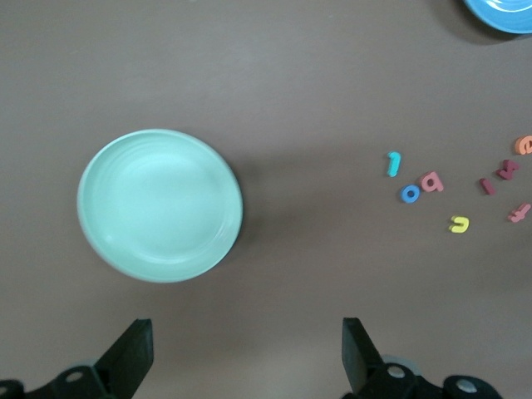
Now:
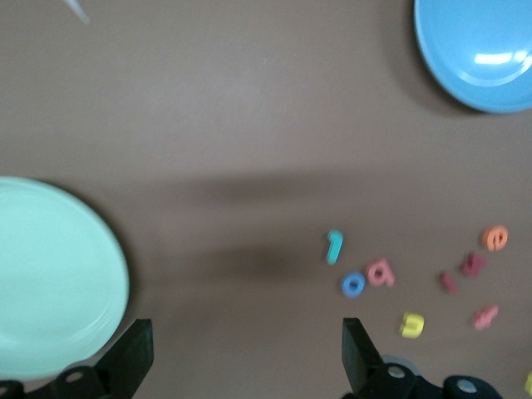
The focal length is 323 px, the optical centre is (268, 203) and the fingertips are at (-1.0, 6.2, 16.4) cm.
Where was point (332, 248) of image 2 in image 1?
[392, 165]
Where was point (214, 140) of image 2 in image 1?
[295, 85]
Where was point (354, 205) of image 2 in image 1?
[408, 128]
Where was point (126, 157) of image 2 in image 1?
[230, 106]
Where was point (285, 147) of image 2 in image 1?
[350, 85]
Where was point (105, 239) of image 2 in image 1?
[223, 170]
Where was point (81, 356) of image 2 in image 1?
[205, 267]
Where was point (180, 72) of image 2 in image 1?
[266, 32]
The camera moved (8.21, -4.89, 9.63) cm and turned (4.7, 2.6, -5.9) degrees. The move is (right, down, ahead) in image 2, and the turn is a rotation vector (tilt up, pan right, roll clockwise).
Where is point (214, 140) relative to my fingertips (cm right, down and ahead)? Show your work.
Match in image 1: (295, 85)
Lens distortion: small
With the camera's turn undone = (295, 85) rotated by (-4.7, -2.6, 5.9) degrees = (290, 117)
Shift in x = 290 − 214 = 76 px
Pixels from centre = 290 − 268 = 22 px
Depth = (focal length × move right − pixels from centre × move ahead) ÷ shift = (323 × 8.21 − 22 × 9.63) ÷ 76 = (2651.83 − 211.86) ÷ 76 = 2439.97 ÷ 76 = 32.1 cm
Right of the camera = (x − centre x) × depth ÷ focal length = (214 − 268) × 32.1 ÷ 323 = -5.4 cm
Down from the camera = (y − centre y) × depth ÷ focal length = (140 − 203) × 32.1 ÷ 323 = -6.3 cm
From the fingertips = (right, down, depth) − fingertips = (-5.4, -6.3, 32.1) − (-1.0, 6.2, 16.4) = (-4.4, -12.5, 15.7) cm
Between the fingers? no
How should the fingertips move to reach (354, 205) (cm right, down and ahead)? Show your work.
Match in image 1: (408, 128)
Lens distortion: small
With the camera's turn undone = (408, 128) rotated by (-4.7, -2.6, 5.9) degrees = (395, 170)
Shift in x = 395 − 354 = 41 px
Pixels from centre = 395 − 268 = 127 px
Depth = (focal length × move right − pixels from centre × move ahead) ÷ shift = (323 × 8.21 − 127 × 9.63) ÷ 41 = (2651.83 − 1223.01) ÷ 41 = 1428.82 ÷ 41 = 34.8 cm
Right of the camera = (x − centre x) × depth ÷ focal length = (354 − 268) × 34.8 ÷ 323 = 9.3 cm
Down from the camera = (y − centre y) × depth ÷ focal length = (205 − 203) × 34.8 ÷ 323 = 0.2 cm
From the fingertips = (right, down, depth) − fingertips = (9.3, 0.2, 34.8) − (-1.0, 6.2, 16.4) = (10.3, -6.0, 18.4) cm
Between the fingers? no
